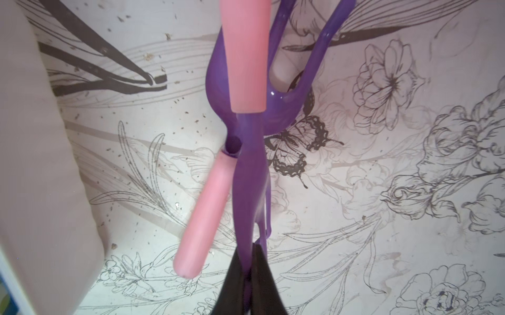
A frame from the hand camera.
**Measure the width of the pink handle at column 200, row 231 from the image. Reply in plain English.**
Width-wise, the pink handle at column 200, row 231 comes in at 21 millimeters.

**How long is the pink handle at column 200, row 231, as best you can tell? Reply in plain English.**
Based on the photo, the length of the pink handle at column 200, row 231 is estimated at 97 millimeters.

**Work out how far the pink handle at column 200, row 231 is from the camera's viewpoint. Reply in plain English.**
From the viewpoint of this photo, the pink handle at column 200, row 231 is 133 millimeters away.

